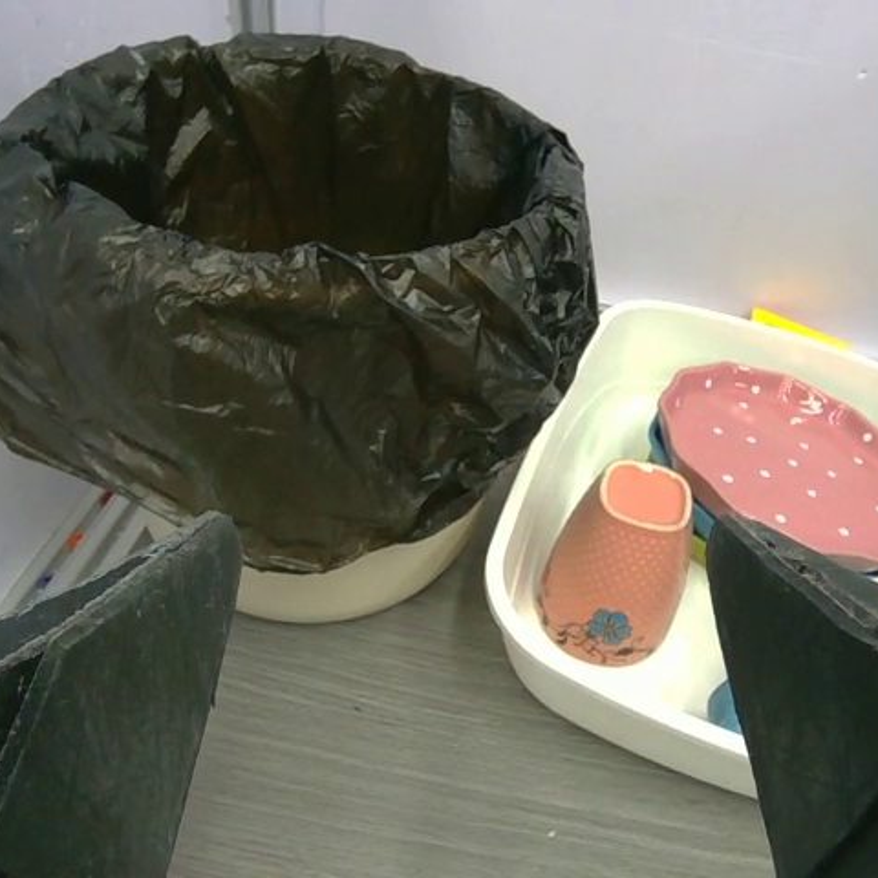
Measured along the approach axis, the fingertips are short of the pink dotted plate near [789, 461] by 25.3 cm.
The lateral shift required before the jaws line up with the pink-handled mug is 6.2 cm right.
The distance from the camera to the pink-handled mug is 41.6 cm.
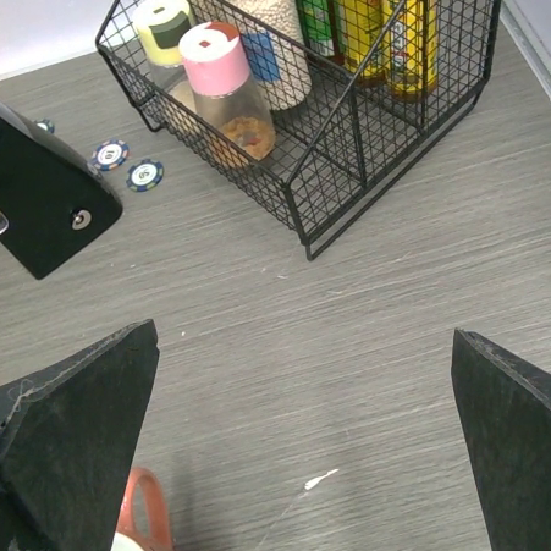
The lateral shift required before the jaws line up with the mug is 9.2 cm left.
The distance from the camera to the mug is 27.5 cm.
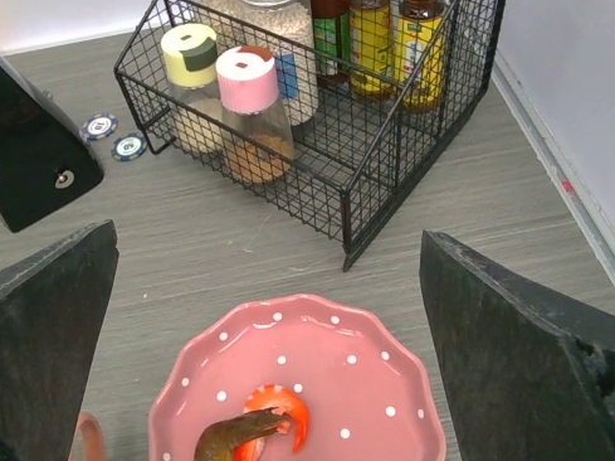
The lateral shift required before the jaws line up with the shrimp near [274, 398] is 0.2 cm right.
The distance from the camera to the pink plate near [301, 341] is 41.2 cm.
